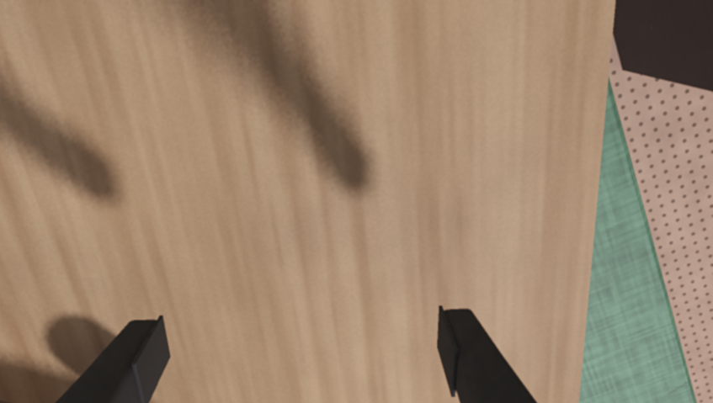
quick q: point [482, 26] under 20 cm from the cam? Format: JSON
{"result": true}
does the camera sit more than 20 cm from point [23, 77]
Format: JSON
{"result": false}
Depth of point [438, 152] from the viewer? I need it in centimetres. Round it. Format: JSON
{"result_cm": 13}
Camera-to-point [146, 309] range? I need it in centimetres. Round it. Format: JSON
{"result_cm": 15}
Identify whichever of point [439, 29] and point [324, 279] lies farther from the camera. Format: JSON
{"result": "point [324, 279]"}
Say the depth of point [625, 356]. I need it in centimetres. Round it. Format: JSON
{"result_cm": 16}
